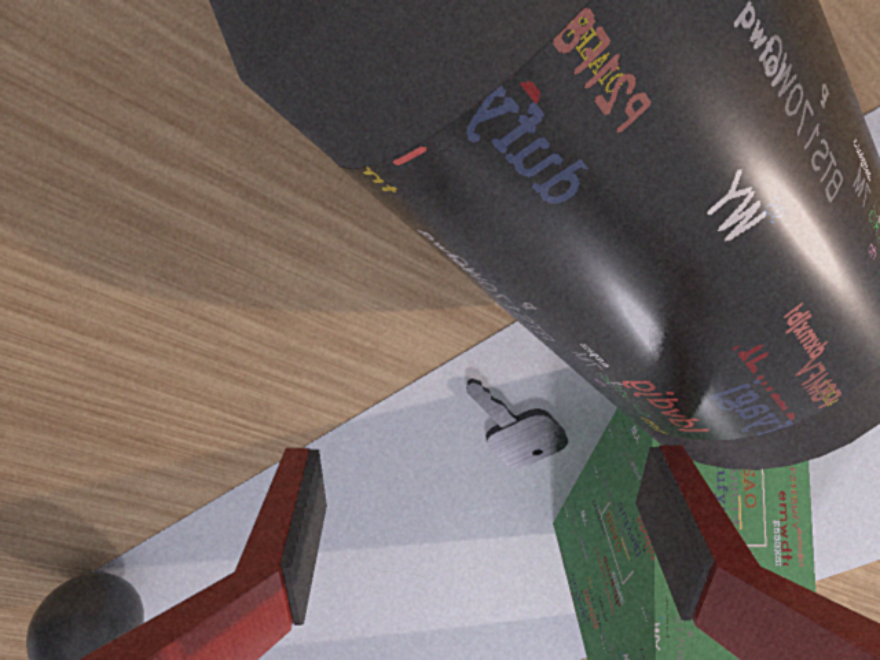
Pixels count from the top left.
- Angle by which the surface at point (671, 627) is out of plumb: 40 degrees
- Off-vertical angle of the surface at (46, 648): 39 degrees
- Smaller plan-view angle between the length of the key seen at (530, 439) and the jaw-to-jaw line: 56 degrees
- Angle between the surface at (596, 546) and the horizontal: 90 degrees
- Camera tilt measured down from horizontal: 48 degrees
